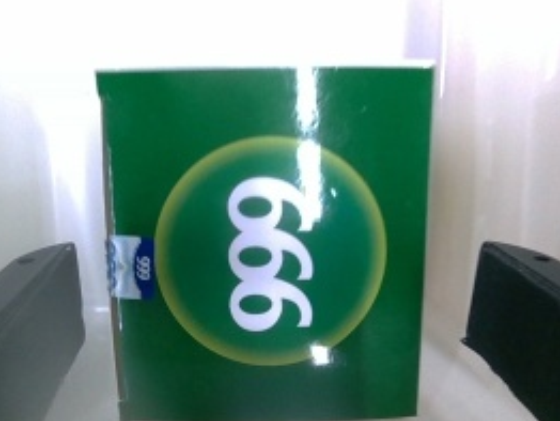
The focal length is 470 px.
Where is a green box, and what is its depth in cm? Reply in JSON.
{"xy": [268, 157], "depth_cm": 10.3}
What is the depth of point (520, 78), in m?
0.18
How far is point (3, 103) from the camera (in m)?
0.18
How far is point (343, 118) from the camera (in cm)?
10.1
